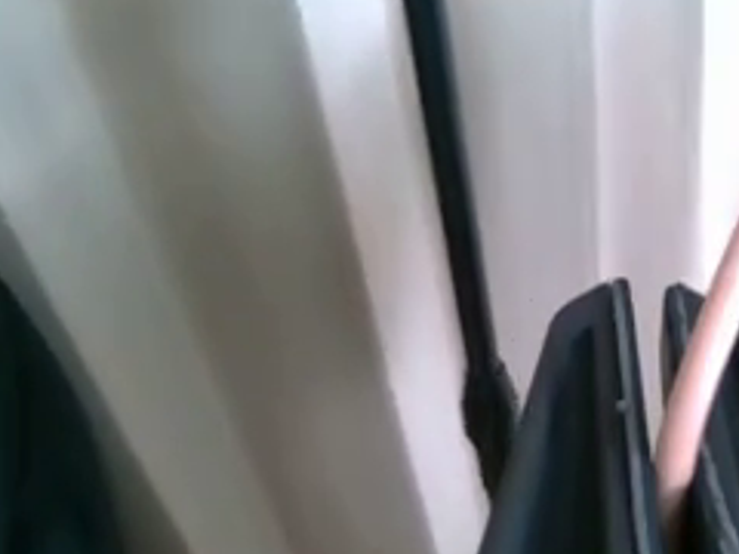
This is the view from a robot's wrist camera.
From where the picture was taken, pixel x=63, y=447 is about 560 millimeters away.
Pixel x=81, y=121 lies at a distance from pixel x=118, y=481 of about 222 millimeters.
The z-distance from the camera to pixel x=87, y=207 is 628 millimeters.
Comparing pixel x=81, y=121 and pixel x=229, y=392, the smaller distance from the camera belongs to pixel x=81, y=121.
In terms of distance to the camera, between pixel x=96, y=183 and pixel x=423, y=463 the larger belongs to pixel x=423, y=463.
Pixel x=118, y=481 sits 664 millimeters from the camera.
